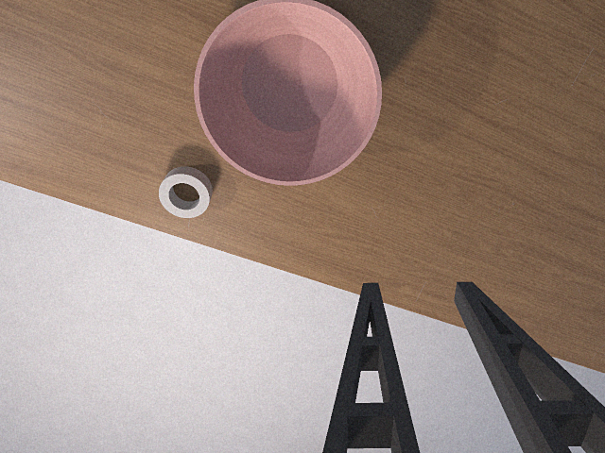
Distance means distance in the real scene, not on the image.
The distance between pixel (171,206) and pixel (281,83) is 17.3cm.
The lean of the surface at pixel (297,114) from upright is 90°.
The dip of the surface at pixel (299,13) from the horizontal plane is 58°.
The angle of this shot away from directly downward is 32°.
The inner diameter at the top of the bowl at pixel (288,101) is 15.0cm.
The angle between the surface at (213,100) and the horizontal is 64°.
